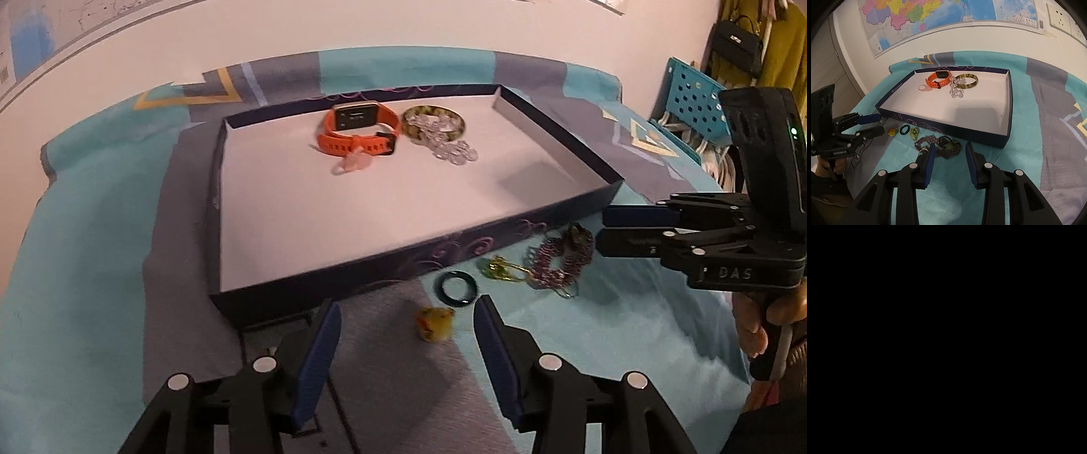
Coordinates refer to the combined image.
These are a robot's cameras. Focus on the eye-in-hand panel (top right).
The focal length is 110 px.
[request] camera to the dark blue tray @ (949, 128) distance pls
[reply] It's 142 millimetres away.
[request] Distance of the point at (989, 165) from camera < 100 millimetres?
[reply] Yes
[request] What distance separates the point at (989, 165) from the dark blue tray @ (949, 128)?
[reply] 79 millimetres
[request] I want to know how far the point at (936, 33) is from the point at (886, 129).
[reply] 369 millimetres or so.
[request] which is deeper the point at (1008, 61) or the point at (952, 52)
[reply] The point at (952, 52), I'd say.
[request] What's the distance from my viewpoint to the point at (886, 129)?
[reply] Roughly 208 millimetres from the viewpoint.
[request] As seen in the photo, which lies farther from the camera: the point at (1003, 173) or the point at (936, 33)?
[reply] The point at (936, 33) is deeper.
